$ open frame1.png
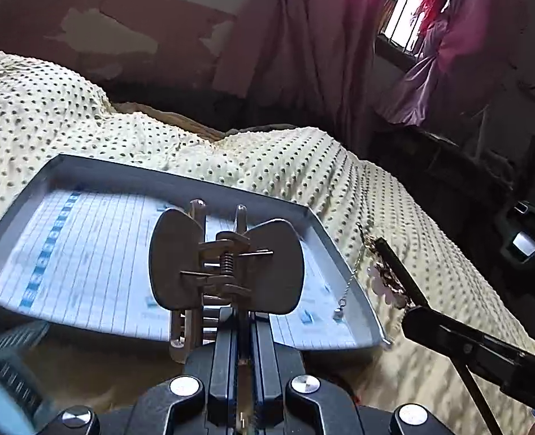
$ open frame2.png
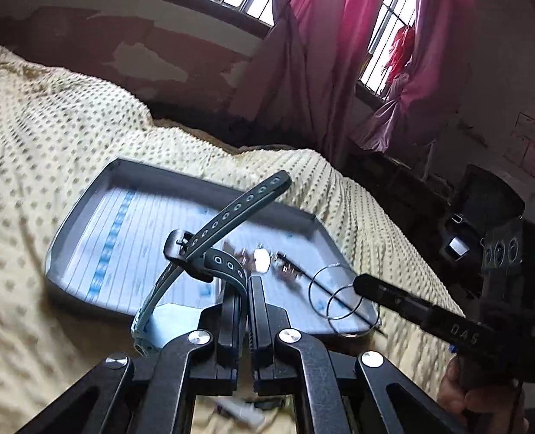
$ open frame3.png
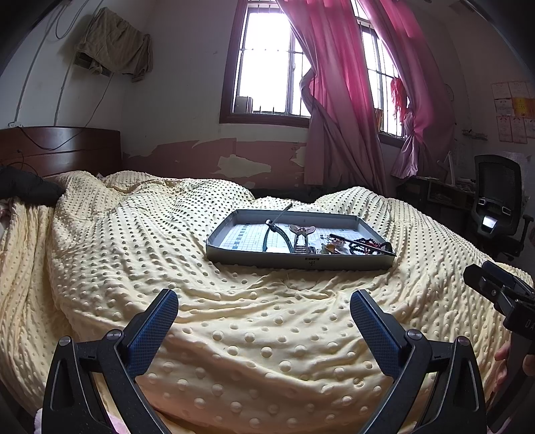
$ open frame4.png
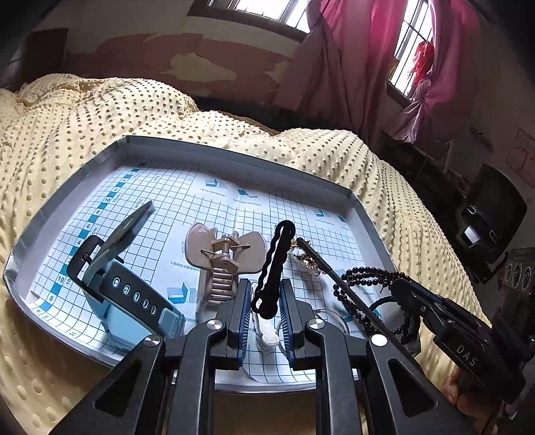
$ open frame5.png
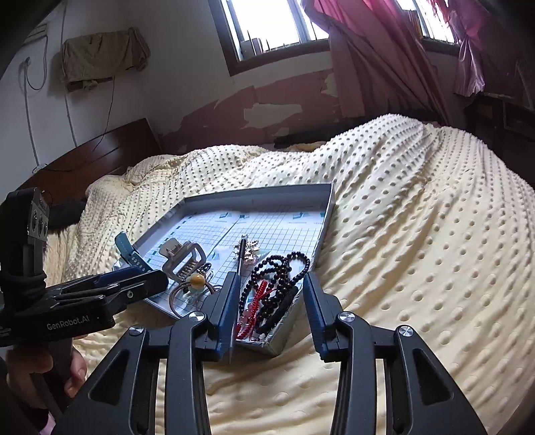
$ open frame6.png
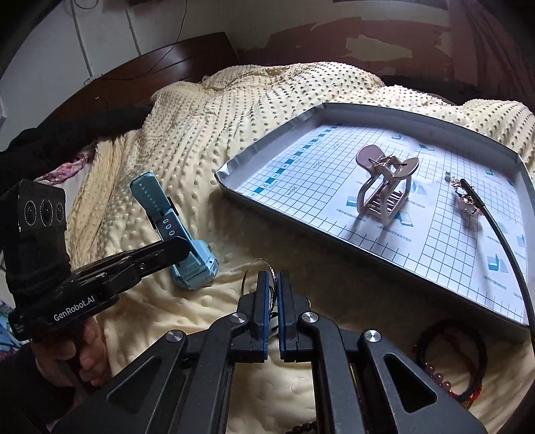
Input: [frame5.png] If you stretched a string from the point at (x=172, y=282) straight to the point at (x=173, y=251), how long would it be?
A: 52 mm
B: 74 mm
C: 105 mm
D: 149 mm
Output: A
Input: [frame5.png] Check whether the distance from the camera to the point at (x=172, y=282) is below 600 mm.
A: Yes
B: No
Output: A
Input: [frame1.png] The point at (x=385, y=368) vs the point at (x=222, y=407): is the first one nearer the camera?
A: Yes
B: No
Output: B
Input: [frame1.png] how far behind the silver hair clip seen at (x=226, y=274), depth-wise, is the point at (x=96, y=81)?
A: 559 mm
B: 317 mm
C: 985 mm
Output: C
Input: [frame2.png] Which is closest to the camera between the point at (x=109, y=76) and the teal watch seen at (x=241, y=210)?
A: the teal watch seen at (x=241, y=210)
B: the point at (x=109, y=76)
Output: A
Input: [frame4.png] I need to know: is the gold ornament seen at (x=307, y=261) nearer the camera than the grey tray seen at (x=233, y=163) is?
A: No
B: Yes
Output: B
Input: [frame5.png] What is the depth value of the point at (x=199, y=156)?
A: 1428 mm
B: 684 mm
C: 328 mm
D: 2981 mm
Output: B
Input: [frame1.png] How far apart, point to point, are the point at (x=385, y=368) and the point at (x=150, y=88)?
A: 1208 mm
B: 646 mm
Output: A
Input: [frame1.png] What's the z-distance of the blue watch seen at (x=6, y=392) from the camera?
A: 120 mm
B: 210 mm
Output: A
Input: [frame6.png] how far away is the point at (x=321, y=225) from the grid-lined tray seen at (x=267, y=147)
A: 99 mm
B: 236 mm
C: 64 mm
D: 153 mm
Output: D
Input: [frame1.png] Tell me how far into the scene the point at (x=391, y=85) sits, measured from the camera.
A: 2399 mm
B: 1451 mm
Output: B
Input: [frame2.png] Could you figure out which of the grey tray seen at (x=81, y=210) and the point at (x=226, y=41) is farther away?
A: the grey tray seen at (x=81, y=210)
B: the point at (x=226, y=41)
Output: B
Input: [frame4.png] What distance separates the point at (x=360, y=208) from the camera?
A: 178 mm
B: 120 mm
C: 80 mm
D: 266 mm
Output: D
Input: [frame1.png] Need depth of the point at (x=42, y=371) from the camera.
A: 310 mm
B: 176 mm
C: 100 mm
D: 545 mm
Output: B
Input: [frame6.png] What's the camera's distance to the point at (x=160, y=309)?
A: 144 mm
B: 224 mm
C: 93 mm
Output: A
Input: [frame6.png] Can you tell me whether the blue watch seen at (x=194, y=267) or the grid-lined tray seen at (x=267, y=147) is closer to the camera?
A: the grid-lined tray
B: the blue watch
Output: B
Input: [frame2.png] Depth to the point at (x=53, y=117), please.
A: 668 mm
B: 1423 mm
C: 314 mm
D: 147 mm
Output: C
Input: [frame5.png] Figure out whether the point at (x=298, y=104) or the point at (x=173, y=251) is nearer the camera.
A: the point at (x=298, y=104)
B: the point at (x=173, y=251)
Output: B
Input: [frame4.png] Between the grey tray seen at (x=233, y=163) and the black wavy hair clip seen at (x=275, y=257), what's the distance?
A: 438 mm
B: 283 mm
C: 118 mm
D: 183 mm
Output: D
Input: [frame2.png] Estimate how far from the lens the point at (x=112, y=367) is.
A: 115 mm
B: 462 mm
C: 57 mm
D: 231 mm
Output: C
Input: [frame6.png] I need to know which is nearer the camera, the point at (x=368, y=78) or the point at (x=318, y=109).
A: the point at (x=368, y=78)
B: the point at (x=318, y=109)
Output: B
